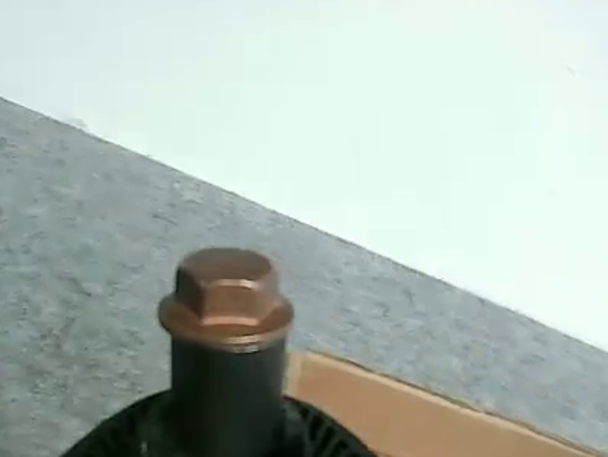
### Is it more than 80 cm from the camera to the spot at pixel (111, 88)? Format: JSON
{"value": false}

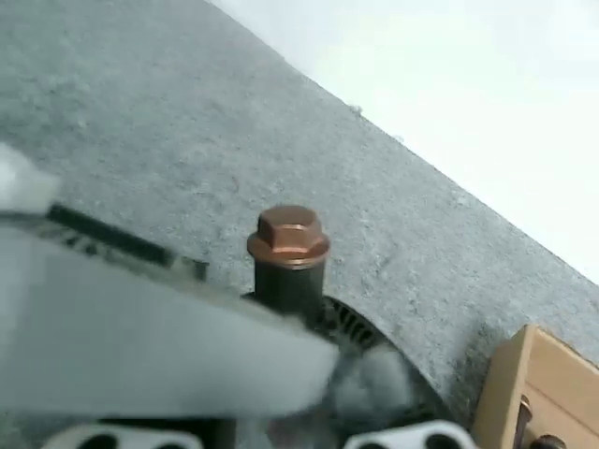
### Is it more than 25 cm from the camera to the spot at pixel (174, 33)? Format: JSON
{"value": true}

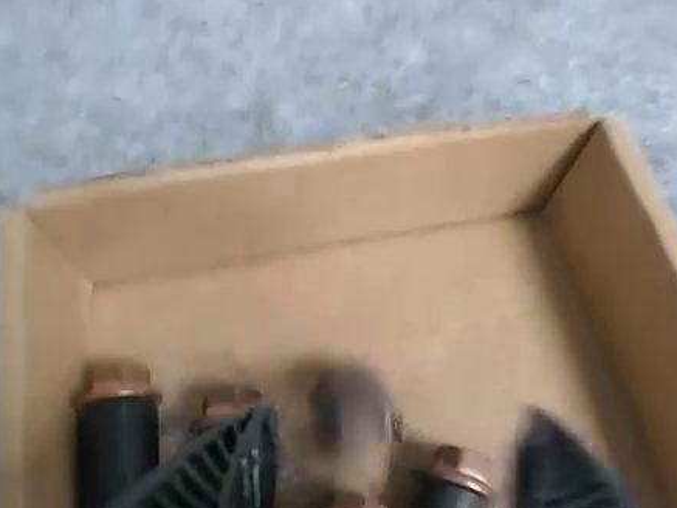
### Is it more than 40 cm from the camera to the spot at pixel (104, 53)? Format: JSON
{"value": false}

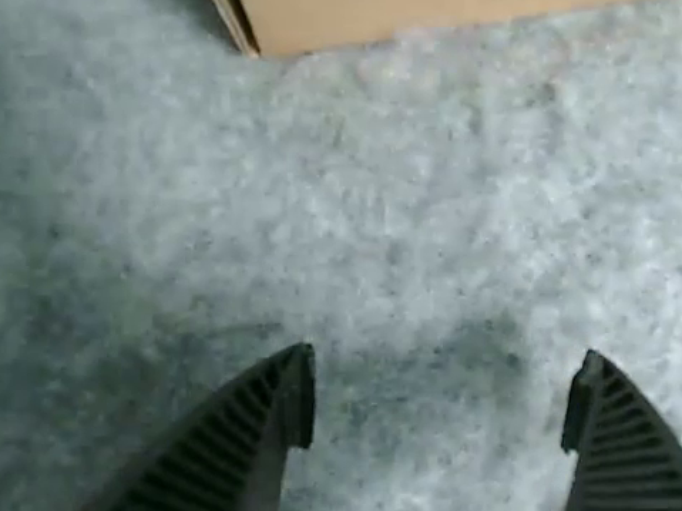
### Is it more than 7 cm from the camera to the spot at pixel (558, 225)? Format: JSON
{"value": true}

